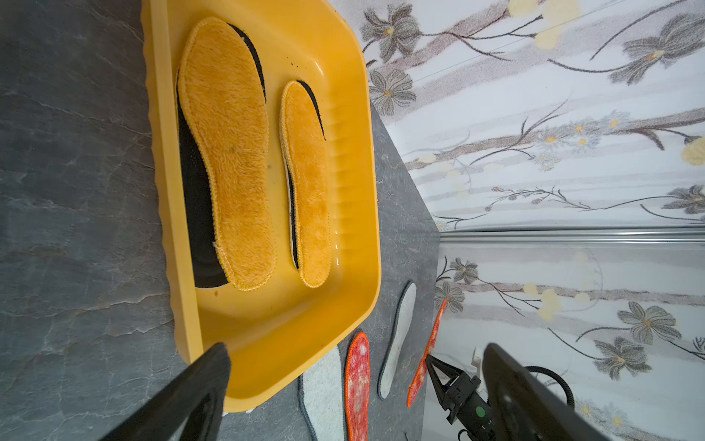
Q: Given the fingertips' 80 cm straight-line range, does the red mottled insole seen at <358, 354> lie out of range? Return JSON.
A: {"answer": false}
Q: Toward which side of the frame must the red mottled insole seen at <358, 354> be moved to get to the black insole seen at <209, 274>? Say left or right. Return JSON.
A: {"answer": "left"}
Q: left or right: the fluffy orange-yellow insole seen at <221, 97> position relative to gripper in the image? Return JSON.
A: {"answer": "left"}
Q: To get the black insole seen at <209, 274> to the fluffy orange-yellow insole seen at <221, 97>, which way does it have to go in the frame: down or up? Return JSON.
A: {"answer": "up"}
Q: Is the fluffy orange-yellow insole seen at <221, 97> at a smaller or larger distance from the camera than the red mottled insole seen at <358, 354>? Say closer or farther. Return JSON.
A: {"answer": "closer"}
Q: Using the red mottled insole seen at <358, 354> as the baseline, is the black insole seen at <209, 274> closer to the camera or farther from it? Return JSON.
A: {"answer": "closer"}
